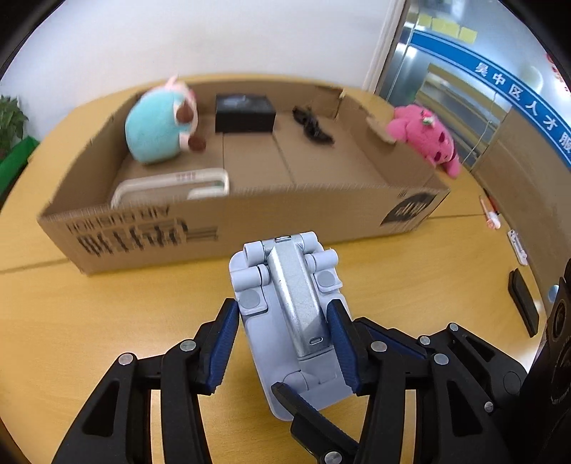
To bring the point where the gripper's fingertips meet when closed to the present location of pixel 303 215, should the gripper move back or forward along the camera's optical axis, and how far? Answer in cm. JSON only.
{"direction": "forward", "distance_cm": 4.7}

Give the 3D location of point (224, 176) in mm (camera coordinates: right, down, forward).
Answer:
(-69, -82, 246)

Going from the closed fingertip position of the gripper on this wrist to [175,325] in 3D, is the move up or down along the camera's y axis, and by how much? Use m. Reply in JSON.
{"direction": "down", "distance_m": 0.033}

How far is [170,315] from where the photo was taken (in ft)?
0.55

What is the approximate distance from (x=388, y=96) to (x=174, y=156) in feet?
3.45

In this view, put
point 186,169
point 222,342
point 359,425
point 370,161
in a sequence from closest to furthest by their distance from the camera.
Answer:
point 222,342 → point 359,425 → point 186,169 → point 370,161

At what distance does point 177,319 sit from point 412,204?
0.26 metres

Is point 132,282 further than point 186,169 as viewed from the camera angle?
No

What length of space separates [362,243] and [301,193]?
0.414 ft

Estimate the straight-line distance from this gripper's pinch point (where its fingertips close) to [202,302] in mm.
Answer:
86

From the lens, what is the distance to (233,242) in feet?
0.61

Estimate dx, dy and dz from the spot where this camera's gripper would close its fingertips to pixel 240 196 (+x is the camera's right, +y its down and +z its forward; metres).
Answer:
(-0.028, -0.068, 0.012)

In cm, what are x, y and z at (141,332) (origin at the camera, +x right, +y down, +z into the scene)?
(-12.2, 7.6, 15.2)

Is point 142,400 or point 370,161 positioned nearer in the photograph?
point 142,400

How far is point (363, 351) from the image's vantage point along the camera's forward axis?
2.74 inches

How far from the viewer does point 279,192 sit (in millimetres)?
148

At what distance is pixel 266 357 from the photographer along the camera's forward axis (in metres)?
0.10

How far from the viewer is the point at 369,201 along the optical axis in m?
0.18

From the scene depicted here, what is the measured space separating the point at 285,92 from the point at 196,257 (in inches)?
15.05

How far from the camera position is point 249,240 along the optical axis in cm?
19.0

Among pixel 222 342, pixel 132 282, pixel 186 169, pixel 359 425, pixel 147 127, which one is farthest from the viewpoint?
pixel 186 169

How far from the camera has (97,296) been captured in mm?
157

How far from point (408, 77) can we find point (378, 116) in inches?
17.92

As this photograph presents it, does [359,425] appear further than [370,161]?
No

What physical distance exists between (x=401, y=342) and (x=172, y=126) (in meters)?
0.29

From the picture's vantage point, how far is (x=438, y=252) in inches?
10.40

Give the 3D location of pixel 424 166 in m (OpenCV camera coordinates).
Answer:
(0.198, -0.110, 0.244)
